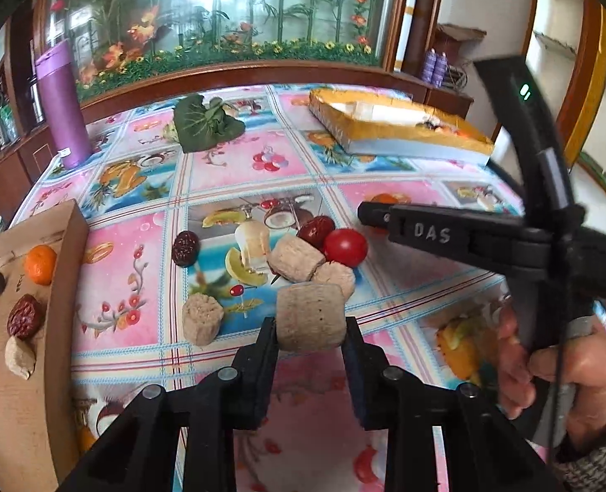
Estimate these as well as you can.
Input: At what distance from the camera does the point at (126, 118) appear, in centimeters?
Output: 37.5cm
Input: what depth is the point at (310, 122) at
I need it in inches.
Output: 14.7in
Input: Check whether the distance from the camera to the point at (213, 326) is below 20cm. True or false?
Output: True
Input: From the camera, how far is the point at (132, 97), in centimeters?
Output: 83.5cm
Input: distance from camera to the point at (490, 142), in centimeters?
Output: 33.9cm
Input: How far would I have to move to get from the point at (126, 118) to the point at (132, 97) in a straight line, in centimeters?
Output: 76.1cm
